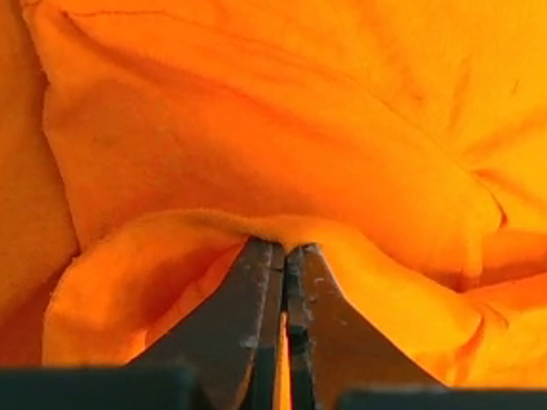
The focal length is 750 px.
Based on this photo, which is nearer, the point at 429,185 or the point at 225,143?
the point at 225,143

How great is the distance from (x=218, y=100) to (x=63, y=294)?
0.064 m

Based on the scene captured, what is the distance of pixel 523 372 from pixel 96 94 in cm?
26.0

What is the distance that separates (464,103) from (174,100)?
123 mm

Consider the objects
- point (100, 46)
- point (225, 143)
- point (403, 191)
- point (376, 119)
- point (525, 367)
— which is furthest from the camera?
point (525, 367)

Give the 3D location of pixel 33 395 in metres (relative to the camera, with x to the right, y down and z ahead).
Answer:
(-0.011, 0.008, 0.034)

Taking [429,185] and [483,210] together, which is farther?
[483,210]

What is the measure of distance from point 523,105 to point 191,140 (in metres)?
0.162

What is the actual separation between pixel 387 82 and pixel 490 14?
0.206 ft

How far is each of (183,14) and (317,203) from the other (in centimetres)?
7.7

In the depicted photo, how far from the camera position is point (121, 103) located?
0.180 metres

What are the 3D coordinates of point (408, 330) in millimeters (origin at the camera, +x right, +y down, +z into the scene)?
(47, 43, 260)

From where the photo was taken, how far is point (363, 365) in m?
0.083

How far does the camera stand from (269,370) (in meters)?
0.083

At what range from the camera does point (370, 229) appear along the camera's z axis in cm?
25.3

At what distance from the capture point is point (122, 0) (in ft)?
0.564

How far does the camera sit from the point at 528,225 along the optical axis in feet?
1.061

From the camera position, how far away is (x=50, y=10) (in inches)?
6.33

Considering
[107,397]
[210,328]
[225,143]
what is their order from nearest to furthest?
1. [107,397]
2. [210,328]
3. [225,143]

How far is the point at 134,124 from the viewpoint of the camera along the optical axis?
0.605 feet

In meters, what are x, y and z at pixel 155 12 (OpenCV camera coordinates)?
(-0.028, -0.047, 0.178)

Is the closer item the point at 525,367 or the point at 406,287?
the point at 406,287

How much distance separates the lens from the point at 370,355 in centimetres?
8.6
